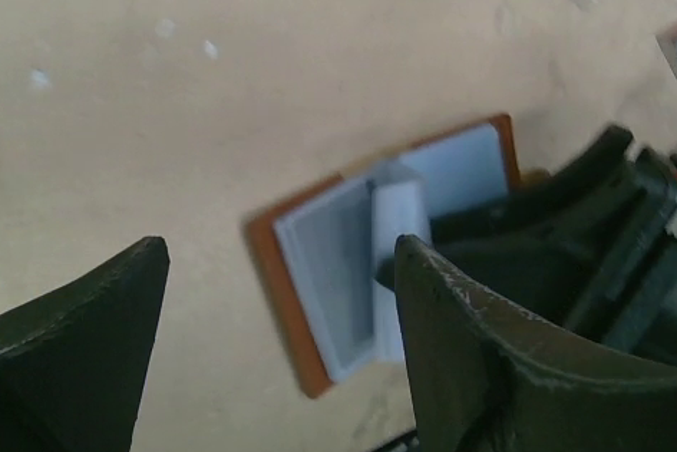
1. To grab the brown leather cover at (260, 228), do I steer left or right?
left
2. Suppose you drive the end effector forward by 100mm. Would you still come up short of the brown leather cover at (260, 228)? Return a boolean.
false
